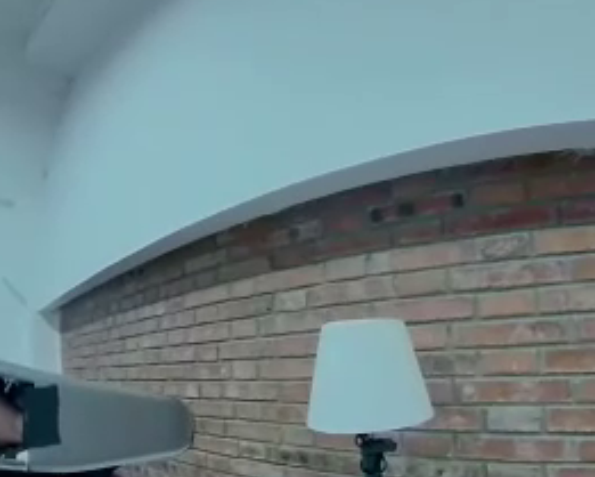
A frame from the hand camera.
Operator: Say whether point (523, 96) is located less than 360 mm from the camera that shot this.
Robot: no
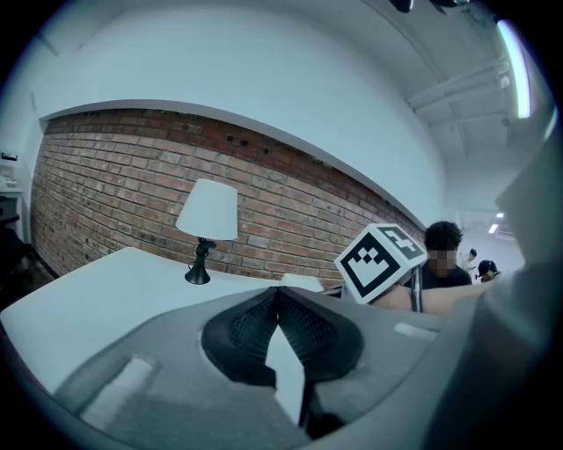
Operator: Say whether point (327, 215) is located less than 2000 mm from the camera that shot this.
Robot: yes
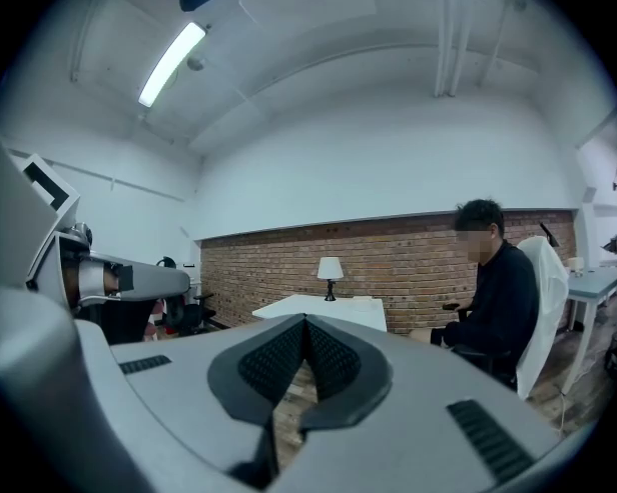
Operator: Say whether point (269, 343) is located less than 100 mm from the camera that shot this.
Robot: yes
